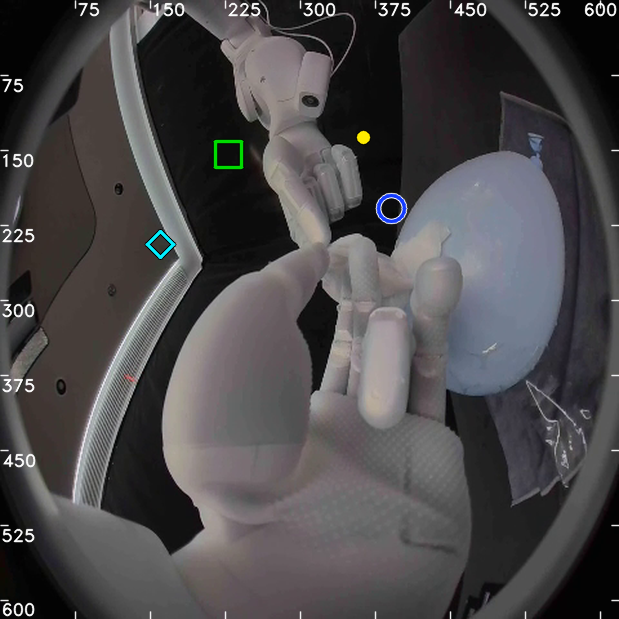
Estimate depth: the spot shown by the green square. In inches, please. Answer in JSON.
{"result_in": 34.9}
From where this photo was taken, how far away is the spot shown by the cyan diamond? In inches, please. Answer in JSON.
{"result_in": 40.3}
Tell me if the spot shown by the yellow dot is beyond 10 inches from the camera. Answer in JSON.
{"result": true}
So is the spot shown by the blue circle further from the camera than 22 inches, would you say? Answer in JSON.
{"result": true}
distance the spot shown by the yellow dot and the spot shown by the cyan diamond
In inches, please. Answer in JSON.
{"result_in": 59.3}
